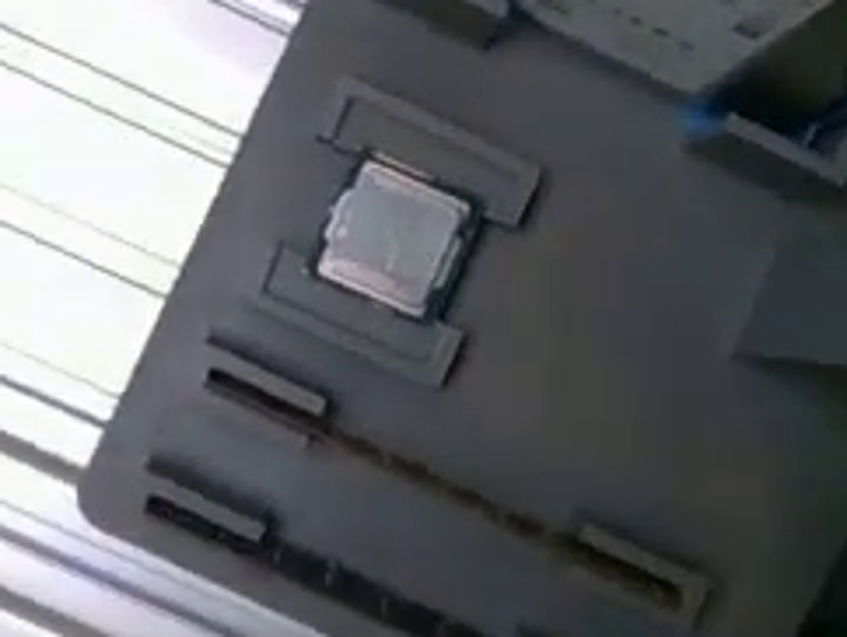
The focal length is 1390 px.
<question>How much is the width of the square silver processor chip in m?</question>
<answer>0.035m</answer>
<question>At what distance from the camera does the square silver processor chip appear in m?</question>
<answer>0.358m</answer>
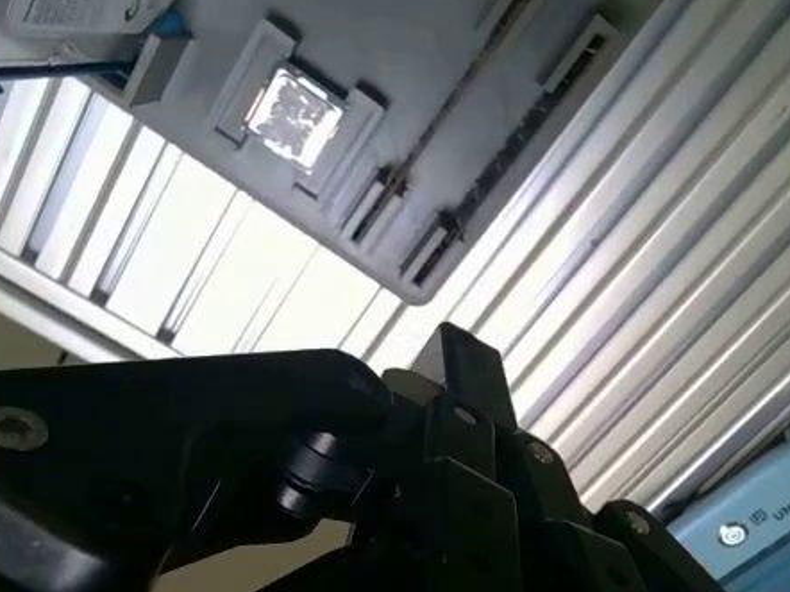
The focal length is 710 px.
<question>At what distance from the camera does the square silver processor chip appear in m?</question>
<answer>0.318m</answer>
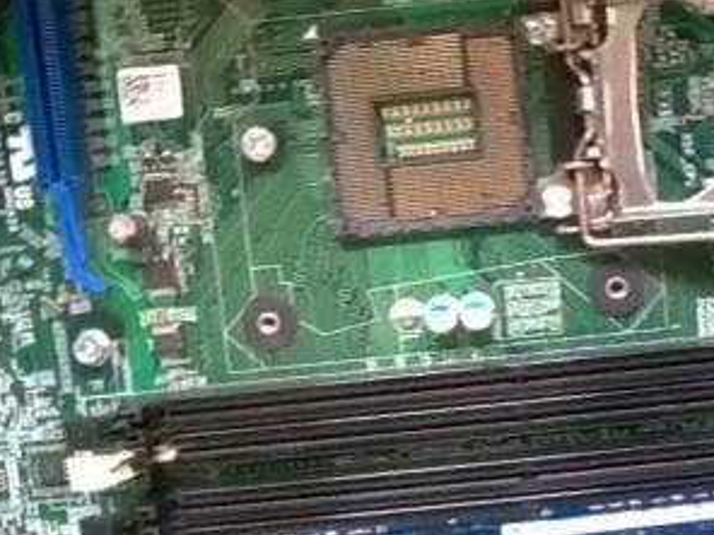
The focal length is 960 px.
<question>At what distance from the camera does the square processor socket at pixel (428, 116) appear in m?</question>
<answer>0.201m</answer>
